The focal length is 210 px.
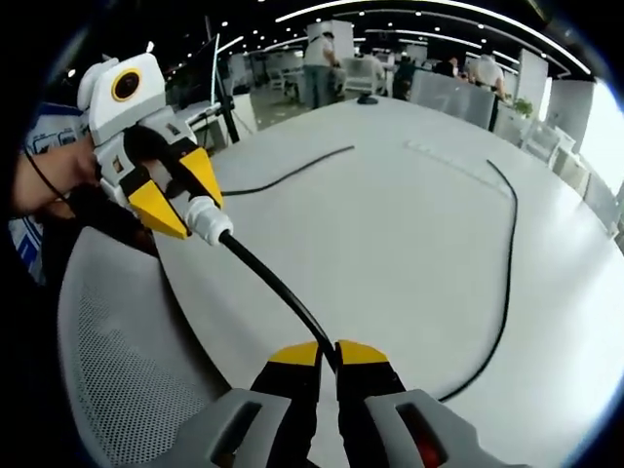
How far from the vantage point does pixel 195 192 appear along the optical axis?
4.89 inches

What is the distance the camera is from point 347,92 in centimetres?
237.9

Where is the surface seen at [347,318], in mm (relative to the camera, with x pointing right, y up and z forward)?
(28, -80, 208)

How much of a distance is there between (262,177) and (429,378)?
1.417 feet

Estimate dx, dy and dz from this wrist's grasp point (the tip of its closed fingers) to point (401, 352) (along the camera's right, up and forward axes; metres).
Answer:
(0.077, -0.049, 0.052)

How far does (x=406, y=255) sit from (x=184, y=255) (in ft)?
1.099

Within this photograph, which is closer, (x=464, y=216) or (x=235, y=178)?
(x=464, y=216)

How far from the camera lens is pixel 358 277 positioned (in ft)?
0.786

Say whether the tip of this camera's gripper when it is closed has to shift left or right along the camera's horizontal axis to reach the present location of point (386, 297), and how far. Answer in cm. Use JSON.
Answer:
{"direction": "right", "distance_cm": 6.9}

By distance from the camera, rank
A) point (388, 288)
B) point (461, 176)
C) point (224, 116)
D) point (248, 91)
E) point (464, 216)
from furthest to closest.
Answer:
point (248, 91) → point (224, 116) → point (461, 176) → point (464, 216) → point (388, 288)

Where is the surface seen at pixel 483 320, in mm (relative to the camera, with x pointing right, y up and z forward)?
(195, -93, 179)

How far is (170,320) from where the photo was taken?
0.216 m

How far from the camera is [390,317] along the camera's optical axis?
0.203m

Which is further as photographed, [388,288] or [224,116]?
[224,116]

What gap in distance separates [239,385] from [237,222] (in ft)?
0.803

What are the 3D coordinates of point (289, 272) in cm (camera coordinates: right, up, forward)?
(-4.0, -3.7, 25.2)

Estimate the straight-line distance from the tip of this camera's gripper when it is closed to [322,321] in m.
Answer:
0.086

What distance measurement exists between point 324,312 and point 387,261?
10.1cm

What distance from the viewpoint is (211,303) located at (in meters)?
0.230

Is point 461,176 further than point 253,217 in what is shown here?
Yes

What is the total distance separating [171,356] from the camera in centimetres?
17.1

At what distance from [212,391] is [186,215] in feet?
0.643

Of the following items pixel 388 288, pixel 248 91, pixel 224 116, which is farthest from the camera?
pixel 248 91

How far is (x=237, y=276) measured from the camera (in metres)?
0.254

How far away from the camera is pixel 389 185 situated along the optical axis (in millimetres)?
348

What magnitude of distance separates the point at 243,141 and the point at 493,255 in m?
0.697

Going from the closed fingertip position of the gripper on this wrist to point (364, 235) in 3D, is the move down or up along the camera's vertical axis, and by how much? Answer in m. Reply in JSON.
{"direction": "up", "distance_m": 0.072}
